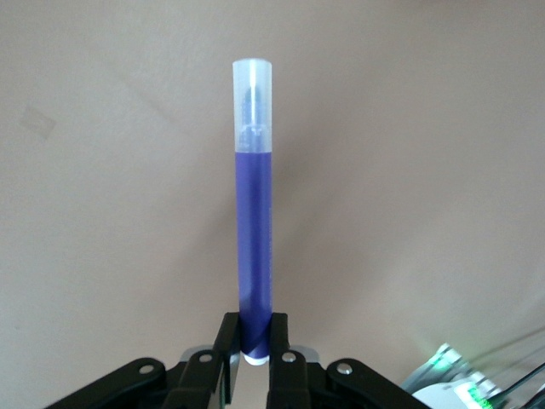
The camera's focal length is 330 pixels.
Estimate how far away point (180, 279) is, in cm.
42.4
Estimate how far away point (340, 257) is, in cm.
45.9
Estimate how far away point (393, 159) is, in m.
0.431
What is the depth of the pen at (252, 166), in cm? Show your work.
Real size ≈ 12.7 cm
Edges: (252, 59), (254, 365)
Size in the image = √((254 - 252)² + (365 - 59)²) = 306 px
Depth = focal length · real size / size in the image = 330 · 12.7 / 306 = 13.7 cm
